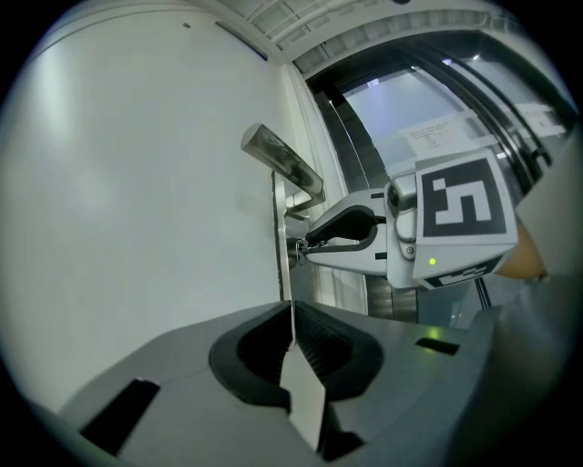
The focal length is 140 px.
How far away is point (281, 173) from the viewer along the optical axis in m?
0.126

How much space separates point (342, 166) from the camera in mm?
566

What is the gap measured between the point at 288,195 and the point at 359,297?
246 millimetres

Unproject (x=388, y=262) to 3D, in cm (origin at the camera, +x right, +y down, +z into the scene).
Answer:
(8.3, 2.4, 10.3)

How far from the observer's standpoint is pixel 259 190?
0.173 metres

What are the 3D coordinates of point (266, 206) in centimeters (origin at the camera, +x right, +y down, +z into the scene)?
(-3.4, -3.6, 17.8)

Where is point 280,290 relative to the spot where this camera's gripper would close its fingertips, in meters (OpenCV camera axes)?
(-0.022, 0.016, 0.050)

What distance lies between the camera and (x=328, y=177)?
298 millimetres

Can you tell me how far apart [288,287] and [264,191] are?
130mm

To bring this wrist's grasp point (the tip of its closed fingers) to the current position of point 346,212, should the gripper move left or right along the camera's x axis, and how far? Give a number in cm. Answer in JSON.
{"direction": "right", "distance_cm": 5.7}

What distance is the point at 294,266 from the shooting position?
17.7 cm

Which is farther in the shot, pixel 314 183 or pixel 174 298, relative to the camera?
pixel 314 183

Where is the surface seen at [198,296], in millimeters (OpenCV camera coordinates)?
(-74, 50, 91)

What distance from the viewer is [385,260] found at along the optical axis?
0.349 feet

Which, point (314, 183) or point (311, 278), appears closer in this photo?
point (314, 183)

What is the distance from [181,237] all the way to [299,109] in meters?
0.465

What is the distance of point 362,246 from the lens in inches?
4.97

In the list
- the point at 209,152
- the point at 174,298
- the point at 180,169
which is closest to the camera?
the point at 174,298

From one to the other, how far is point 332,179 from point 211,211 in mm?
279

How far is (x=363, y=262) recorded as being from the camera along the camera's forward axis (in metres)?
0.121

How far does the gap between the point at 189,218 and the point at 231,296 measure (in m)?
0.078

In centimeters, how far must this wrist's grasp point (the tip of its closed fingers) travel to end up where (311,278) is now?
9.5

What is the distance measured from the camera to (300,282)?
18.1 cm

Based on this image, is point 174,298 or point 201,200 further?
point 201,200

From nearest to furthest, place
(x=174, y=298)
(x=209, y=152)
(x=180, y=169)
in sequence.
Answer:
(x=174, y=298) < (x=180, y=169) < (x=209, y=152)

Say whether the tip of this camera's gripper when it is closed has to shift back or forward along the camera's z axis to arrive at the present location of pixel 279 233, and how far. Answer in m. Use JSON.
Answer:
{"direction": "forward", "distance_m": 0.069}

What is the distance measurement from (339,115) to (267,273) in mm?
1109
